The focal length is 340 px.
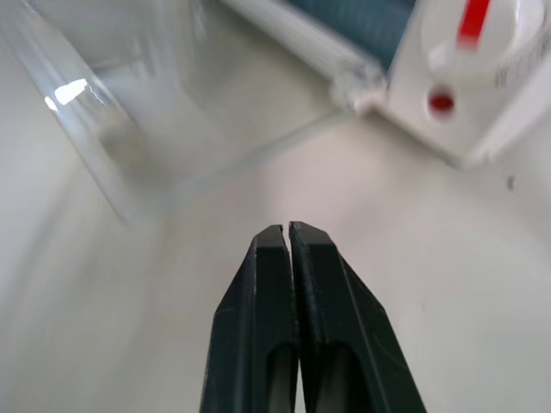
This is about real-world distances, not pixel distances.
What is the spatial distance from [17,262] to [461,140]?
0.216 metres

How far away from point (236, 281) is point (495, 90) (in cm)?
13.9

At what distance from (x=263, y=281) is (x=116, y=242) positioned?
0.111 metres

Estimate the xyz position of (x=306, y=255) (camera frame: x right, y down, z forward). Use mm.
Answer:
(8, 11, 73)

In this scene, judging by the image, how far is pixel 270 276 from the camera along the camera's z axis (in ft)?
0.221

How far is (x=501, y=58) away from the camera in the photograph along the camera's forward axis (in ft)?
0.435

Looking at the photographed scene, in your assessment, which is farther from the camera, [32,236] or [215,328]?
[32,236]

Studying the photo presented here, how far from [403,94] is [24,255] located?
199mm

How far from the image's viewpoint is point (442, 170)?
189 millimetres

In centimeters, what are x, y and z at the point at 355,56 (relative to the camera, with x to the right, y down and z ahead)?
(4.7, -8.3, 18.7)

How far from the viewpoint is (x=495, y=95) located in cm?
14.2

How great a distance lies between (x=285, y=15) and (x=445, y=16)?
3.83 inches

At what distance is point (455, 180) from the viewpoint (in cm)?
18.6

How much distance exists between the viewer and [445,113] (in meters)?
0.164

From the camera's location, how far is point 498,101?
14.3 centimetres

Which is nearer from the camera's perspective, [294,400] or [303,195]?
[294,400]

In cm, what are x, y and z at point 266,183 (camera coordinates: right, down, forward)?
(-0.2, -1.2, 17.5)

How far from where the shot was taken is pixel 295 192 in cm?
17.3

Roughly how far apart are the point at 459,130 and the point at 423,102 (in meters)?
0.022

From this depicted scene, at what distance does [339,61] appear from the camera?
0.621ft
